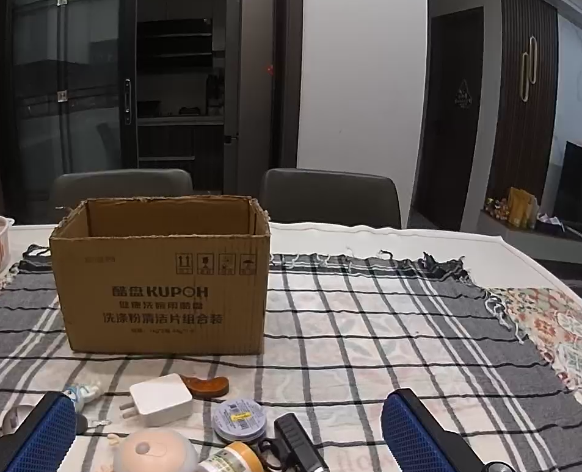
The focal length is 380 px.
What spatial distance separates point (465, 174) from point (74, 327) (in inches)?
128.27

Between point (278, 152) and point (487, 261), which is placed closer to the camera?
point (487, 261)

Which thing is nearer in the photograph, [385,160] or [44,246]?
[44,246]

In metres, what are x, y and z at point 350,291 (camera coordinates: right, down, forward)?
(0.095, 0.085, 0.590)

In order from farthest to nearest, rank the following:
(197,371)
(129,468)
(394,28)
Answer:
1. (394,28)
2. (197,371)
3. (129,468)

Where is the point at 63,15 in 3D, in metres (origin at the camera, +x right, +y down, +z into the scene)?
(-0.982, -1.086, 1.301)

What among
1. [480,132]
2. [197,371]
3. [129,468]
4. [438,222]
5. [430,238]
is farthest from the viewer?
[438,222]

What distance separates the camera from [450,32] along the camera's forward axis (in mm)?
3045

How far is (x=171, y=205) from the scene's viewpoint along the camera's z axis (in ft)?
1.554

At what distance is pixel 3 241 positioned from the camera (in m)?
0.544

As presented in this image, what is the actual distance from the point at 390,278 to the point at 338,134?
1.109m

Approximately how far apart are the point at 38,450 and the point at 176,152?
3585 millimetres

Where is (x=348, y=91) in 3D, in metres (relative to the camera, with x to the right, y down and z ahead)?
(0.267, -0.635, 1.565)

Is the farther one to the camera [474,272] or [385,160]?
[385,160]

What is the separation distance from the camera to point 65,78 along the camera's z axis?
141.6 centimetres

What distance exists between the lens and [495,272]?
0.735 metres

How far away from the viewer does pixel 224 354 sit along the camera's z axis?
41.0 cm

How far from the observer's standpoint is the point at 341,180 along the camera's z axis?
94.8 centimetres

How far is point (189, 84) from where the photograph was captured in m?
3.505

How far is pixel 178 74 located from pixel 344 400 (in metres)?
3.743

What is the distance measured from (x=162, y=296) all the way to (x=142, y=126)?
3.286m

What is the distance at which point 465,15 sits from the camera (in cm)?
271.1

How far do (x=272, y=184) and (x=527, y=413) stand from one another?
2.394 ft
